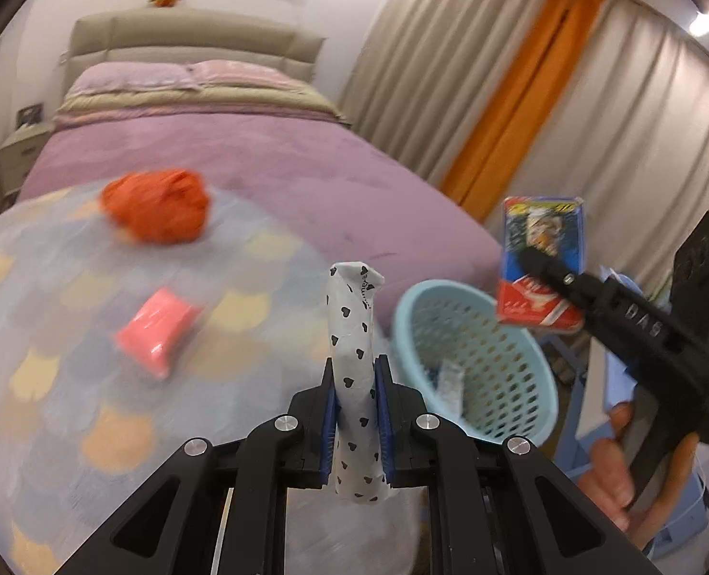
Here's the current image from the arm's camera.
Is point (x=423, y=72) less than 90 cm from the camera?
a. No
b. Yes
a.
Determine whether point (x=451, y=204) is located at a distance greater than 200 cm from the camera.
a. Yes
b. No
b.
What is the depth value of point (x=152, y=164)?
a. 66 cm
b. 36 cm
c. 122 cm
a.
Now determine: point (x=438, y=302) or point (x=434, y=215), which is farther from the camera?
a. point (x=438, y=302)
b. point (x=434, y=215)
b.
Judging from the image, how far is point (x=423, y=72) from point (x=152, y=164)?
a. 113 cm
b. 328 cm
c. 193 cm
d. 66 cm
c.
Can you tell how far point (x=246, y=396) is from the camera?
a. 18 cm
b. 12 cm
a.
